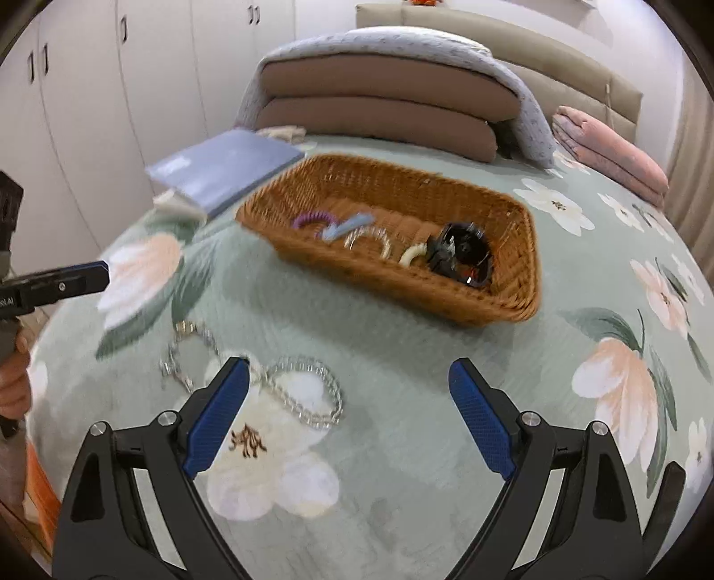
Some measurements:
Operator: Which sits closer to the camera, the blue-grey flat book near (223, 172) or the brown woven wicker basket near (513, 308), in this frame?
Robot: brown woven wicker basket
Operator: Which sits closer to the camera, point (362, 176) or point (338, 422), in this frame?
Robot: point (338, 422)
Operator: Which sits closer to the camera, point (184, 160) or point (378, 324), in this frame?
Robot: point (378, 324)
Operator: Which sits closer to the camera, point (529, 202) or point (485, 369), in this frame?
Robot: point (485, 369)
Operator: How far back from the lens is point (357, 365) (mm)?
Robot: 212
